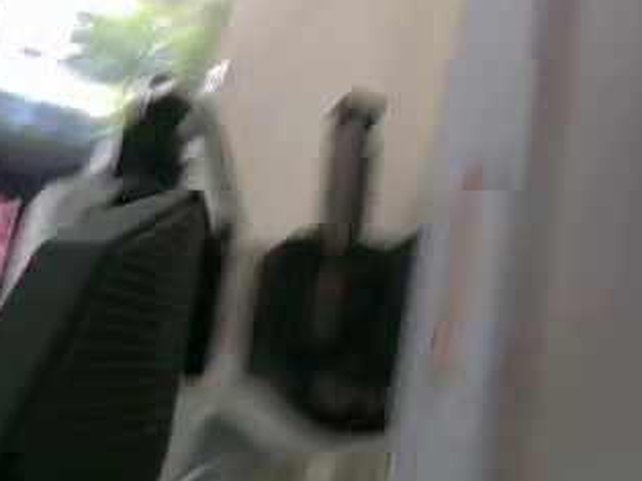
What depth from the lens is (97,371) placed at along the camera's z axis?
71 millimetres

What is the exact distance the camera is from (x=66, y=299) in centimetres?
7.1

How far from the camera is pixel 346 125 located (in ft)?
0.756

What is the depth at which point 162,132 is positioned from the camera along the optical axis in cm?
24.0

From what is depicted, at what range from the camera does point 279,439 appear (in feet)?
0.788

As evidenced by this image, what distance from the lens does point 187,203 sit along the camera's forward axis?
98mm

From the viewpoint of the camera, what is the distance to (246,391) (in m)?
0.237

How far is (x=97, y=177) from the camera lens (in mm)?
227
